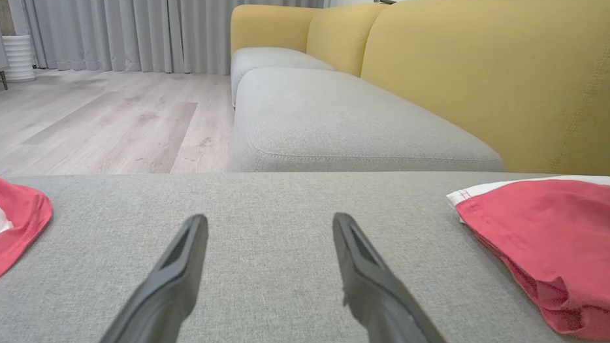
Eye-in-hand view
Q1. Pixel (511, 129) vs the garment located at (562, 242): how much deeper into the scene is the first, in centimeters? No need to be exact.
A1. Around 54 centimetres

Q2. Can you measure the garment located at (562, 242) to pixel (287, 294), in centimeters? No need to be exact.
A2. Around 20 centimetres

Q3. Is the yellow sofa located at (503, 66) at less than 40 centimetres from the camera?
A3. No

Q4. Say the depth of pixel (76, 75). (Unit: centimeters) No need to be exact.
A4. Around 282 centimetres

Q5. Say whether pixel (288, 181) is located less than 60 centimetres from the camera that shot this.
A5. Yes

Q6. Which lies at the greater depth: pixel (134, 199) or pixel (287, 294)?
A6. Pixel (134, 199)

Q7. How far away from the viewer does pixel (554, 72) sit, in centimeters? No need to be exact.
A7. Around 70 centimetres

